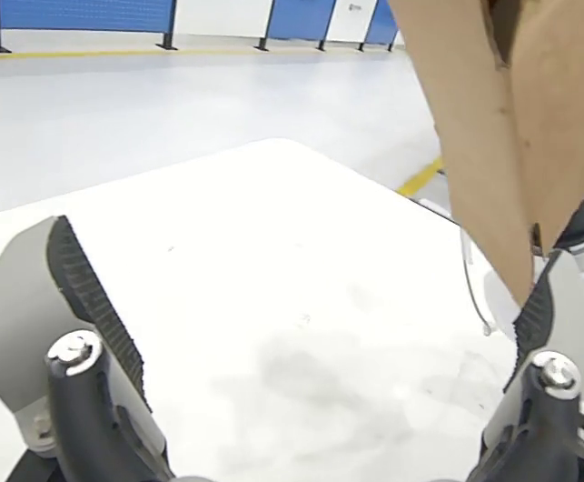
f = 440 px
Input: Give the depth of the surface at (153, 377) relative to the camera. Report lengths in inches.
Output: The surface at (153, 377) sits about 13.7 inches away.
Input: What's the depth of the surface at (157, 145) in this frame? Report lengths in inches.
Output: It's 88.5 inches away.
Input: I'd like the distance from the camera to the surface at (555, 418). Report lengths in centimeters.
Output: The depth is 7.3 centimeters.
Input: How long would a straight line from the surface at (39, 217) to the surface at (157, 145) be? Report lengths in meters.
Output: About 1.883 meters.
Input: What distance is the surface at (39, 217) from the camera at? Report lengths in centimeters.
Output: Depth: 47.2 centimeters.
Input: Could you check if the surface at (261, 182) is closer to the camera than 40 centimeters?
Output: no
